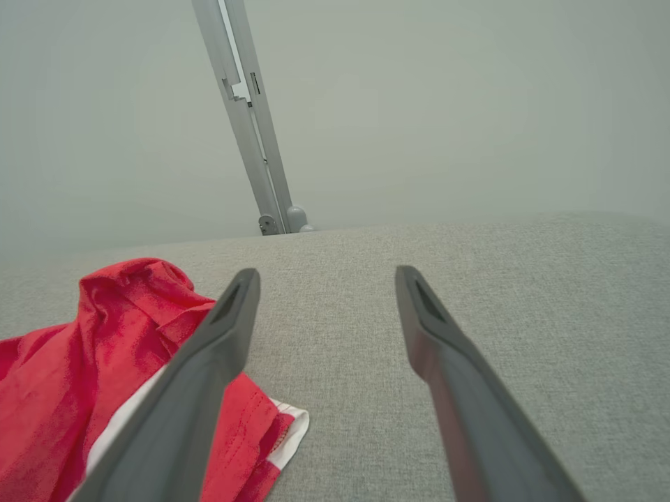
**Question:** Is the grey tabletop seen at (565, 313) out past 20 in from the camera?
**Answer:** No.

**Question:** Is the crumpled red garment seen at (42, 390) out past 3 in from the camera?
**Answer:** Yes.

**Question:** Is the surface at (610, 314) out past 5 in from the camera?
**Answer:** Yes.

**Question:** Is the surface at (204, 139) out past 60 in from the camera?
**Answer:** No.

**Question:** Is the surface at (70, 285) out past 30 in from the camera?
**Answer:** No.

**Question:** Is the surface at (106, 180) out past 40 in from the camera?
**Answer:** No.

